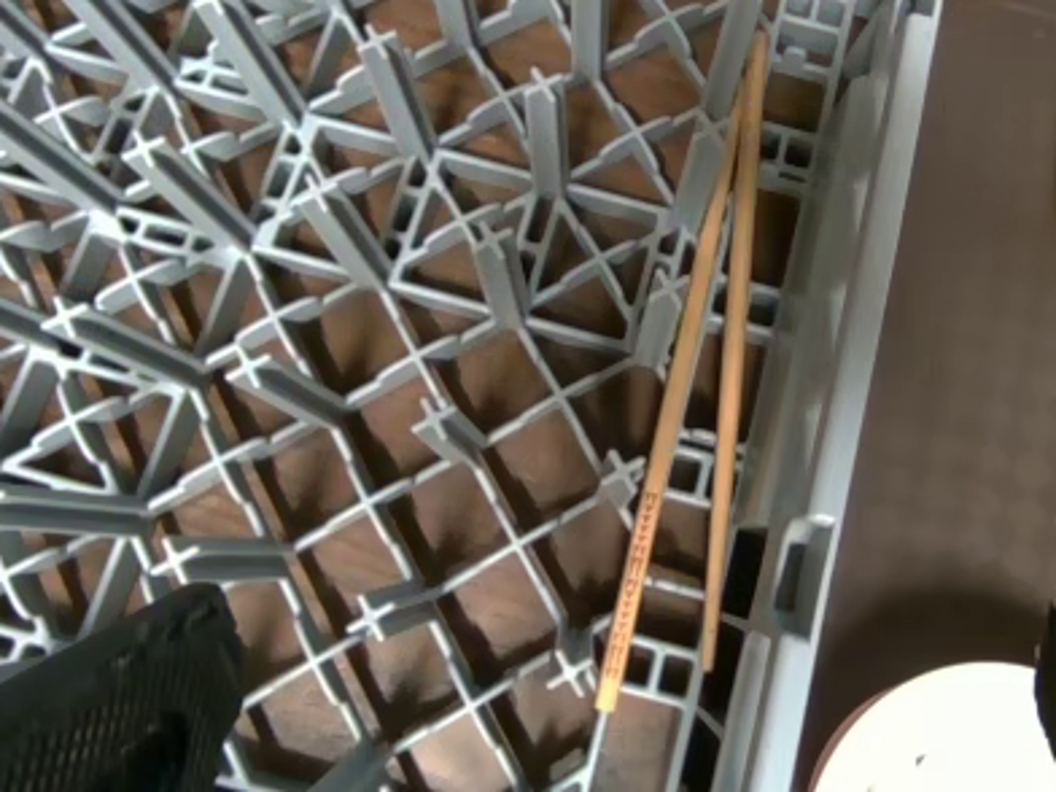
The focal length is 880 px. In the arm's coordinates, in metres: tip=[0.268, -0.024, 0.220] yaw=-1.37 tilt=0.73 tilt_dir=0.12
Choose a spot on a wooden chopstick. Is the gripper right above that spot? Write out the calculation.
Wooden chopstick: pixel (726, 418)
Going straight down, the gripper lands at: (576, 593)
Gap right in the image ≈ 0.052 m
Gap up in the image ≈ 0.061 m
Image right, in the arm's axes = (cos(yaw), sin(yaw)) = (cos(-1.37), sin(-1.37)) = (0.199, -0.980)
Image up, in the arm's axes = (-sin(yaw), cos(yaw)) = (0.980, 0.199)
Move = gap right · image right + gap up · image up = 0.052 · (0.199, -0.980) + 0.061 · (0.980, 0.199) = (0.070, -0.039) m
Target = tip + move = (0.268, -0.024) + (0.070, -0.039) = (0.338, -0.063) m
Distance to move = √(0.070² + (-0.039)²) = 0.080 m
Lined up (within 0.02 m)? 0.080 ≥ 0.02, so no
